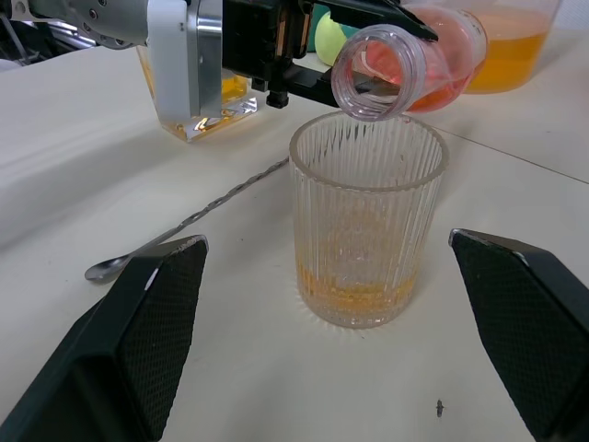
Query: Is the point at (529, 39) nearer to the camera than the point at (51, 192), or the other way round?
Result: point at (51, 192)
Query: depth of the point at (226, 117)
Report lengths in inches. Number only.
Result: 14.5
Query: which one is more distant the point at (17, 279) or the point at (139, 255)
Result: point at (17, 279)
Query: Depth to the point at (425, 418), please. Report lengths in inches. Number only.
Result: 6.1
